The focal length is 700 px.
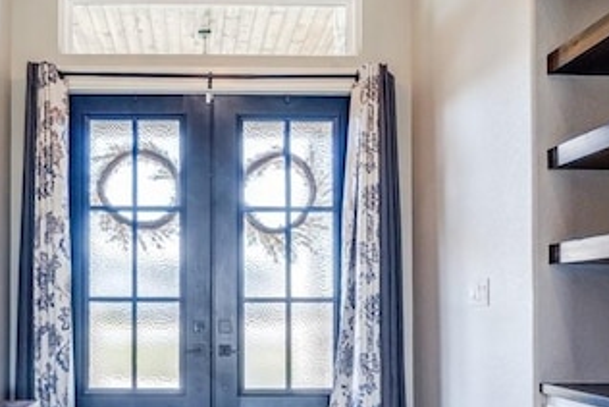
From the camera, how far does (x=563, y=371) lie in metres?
2.74

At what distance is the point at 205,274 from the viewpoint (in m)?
4.02

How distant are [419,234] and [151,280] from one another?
5.14 feet

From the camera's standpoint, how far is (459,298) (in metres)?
3.50

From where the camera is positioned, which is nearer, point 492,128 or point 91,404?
point 492,128

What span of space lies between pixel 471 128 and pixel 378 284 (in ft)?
3.40

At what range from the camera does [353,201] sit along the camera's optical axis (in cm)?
399

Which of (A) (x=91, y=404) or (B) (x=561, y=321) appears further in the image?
(A) (x=91, y=404)

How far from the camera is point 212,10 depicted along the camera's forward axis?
165 inches

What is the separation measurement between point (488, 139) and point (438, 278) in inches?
35.6

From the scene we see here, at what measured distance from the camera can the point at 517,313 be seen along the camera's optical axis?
289cm

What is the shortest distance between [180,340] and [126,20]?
1964 mm

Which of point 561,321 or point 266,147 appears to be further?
point 266,147

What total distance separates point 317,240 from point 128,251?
1.11 metres

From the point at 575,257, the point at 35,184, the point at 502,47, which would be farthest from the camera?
the point at 35,184

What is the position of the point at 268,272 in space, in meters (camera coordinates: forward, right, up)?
(4.10, -0.22, -0.41)

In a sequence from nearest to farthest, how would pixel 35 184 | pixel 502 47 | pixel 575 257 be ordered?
pixel 575 257
pixel 502 47
pixel 35 184

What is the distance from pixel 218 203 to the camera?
4.06 meters

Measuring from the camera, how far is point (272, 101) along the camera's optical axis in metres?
4.14

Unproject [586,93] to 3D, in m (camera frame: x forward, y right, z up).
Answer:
(2.82, 1.07, 0.42)

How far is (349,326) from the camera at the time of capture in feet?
13.0

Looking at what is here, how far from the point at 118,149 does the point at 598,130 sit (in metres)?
2.61

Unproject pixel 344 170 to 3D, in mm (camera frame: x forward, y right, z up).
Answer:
(4163, 222, 193)
